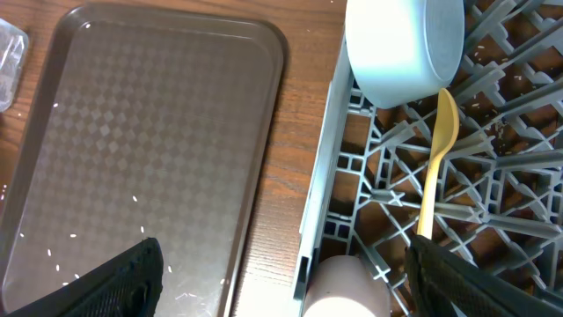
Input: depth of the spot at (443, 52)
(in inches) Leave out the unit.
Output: 8.1
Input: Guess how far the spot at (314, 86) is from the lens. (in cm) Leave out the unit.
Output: 31.2
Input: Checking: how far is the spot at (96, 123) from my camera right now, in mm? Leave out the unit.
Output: 348
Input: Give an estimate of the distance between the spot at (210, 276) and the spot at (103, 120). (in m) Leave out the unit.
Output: 0.227
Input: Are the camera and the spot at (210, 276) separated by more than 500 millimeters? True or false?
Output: false
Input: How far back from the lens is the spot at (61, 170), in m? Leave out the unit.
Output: 0.348
